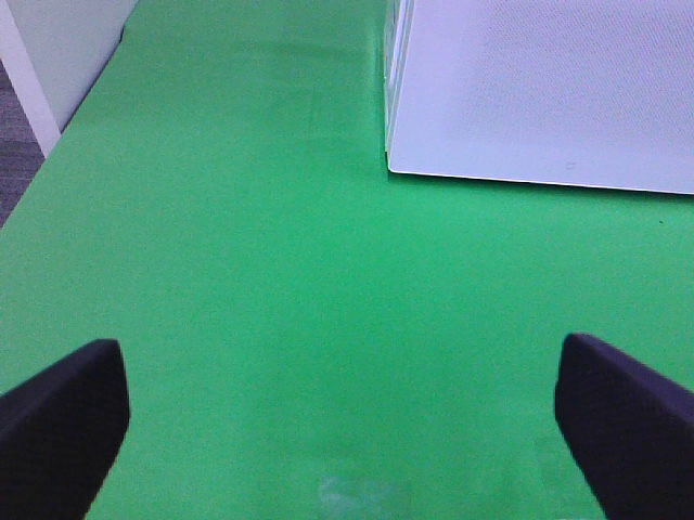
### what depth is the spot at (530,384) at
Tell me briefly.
The spot at (530,384) is at a depth of 404 mm.

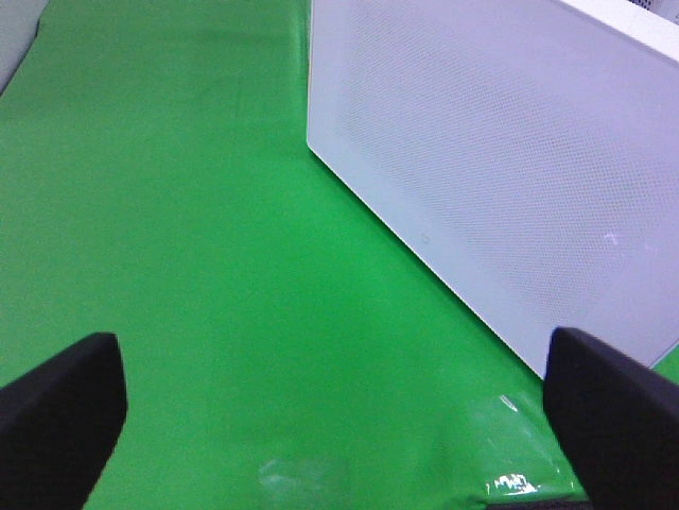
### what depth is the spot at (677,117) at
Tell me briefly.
The spot at (677,117) is at a depth of 241 mm.

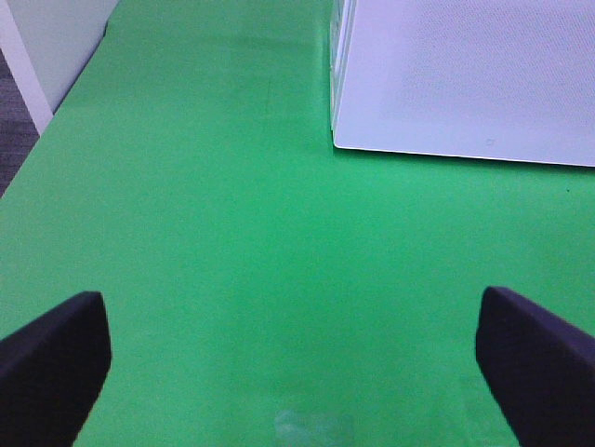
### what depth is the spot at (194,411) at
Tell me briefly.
The spot at (194,411) is at a depth of 351 mm.

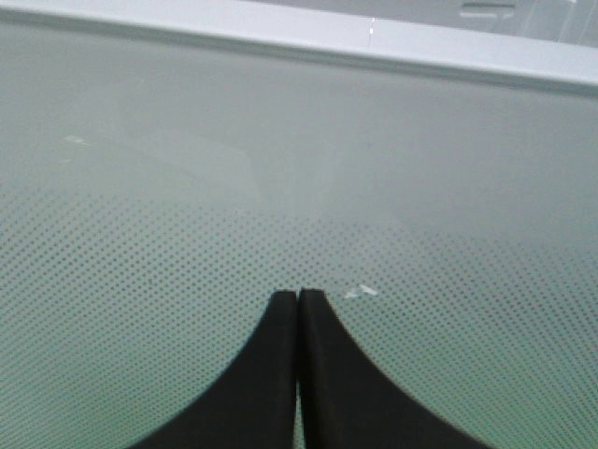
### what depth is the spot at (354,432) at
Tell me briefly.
The spot at (354,432) is at a depth of 61 mm.

